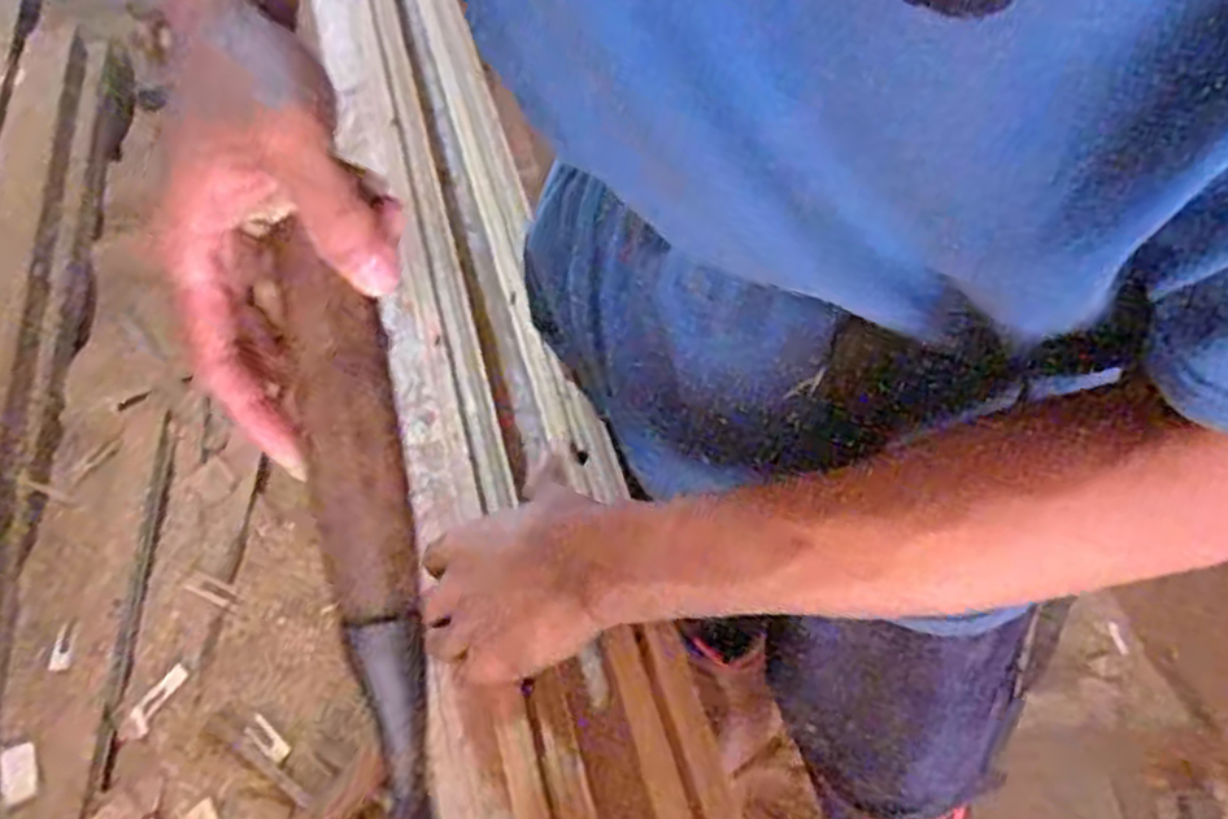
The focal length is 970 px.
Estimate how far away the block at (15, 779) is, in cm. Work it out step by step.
Endpoints: (15, 744), (22, 804)
Actual size ≈ 7.6 cm
Size in the image = √((22 − 15)² + (804 − 744)²) = 60 px
Depth = focal length × actual size / size in the image = 970 × 7.6 / 60 = 122.9 cm
